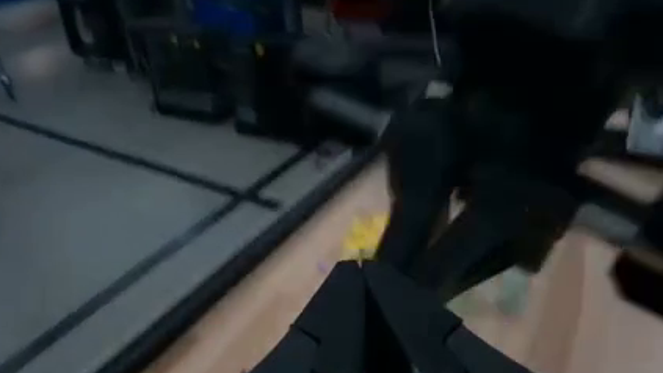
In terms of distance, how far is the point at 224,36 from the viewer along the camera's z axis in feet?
8.68

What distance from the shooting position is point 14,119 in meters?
3.08

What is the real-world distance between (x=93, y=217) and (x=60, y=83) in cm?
200.2

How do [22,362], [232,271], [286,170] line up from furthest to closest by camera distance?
[286,170] > [22,362] > [232,271]

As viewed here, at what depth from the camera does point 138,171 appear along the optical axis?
244.5 centimetres

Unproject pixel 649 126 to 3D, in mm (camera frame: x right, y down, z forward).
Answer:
(417, -79, 685)

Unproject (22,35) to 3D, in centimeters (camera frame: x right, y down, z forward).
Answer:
(-300.1, -146.8, 478.0)

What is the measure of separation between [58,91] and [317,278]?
364.0cm

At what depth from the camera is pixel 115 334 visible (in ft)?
4.97

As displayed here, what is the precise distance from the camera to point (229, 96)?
282.0cm

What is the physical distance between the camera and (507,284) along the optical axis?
0.46 m

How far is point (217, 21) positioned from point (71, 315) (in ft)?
6.89

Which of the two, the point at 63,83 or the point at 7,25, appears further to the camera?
the point at 7,25

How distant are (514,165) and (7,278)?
2037mm

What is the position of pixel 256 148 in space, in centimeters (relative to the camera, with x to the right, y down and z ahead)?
(-39.6, -19.8, 264.2)

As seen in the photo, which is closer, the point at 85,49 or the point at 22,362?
the point at 22,362

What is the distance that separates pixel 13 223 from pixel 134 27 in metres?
1.84

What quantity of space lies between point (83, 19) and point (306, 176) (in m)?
2.56

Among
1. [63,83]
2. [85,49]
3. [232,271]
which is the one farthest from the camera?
[85,49]

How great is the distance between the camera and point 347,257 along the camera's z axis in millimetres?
492

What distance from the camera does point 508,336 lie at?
409 millimetres

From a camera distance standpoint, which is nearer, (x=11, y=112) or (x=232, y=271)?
(x=232, y=271)

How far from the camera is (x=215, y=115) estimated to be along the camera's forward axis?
2.90 m
